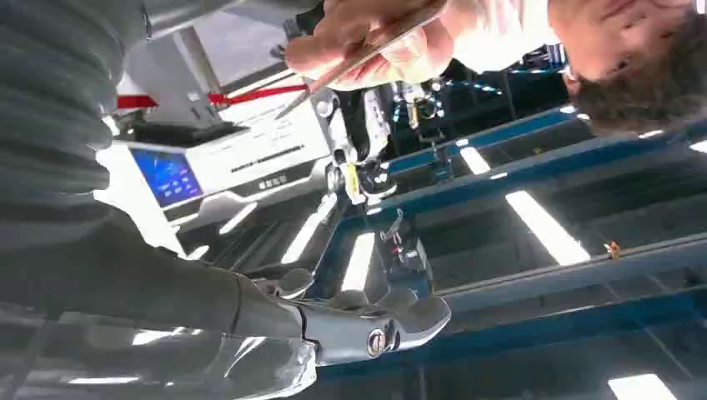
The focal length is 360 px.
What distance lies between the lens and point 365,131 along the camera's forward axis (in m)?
1.989

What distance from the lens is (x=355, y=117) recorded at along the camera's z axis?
6.576ft

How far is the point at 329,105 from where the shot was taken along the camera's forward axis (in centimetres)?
183.1
